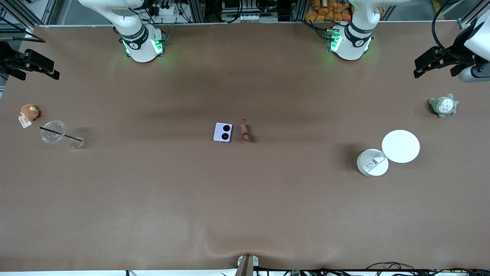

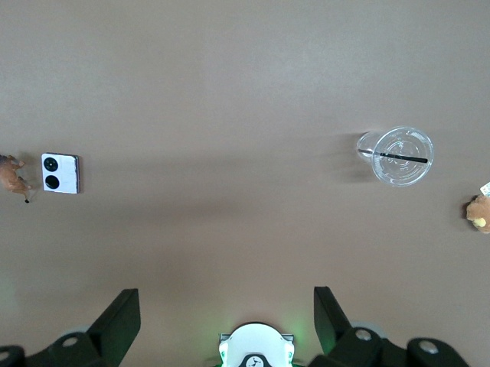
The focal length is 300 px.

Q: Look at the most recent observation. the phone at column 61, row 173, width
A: Roughly 8.2 cm.
